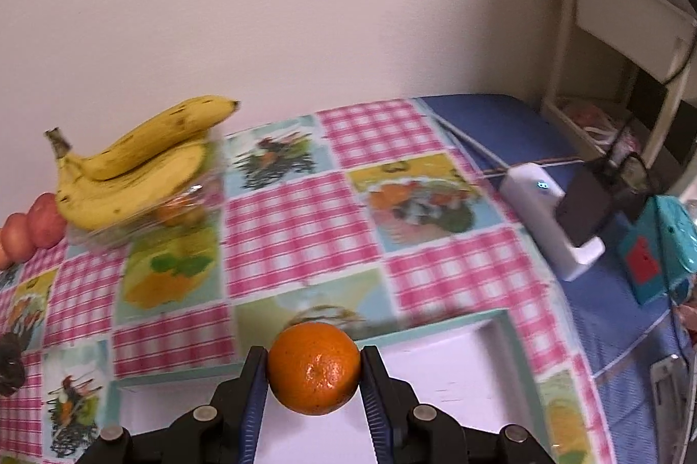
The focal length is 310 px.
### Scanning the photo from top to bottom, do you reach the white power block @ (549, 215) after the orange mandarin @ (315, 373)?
No

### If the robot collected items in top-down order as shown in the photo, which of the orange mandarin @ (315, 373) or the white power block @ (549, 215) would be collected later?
The orange mandarin

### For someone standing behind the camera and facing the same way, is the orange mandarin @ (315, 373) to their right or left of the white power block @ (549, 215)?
Left

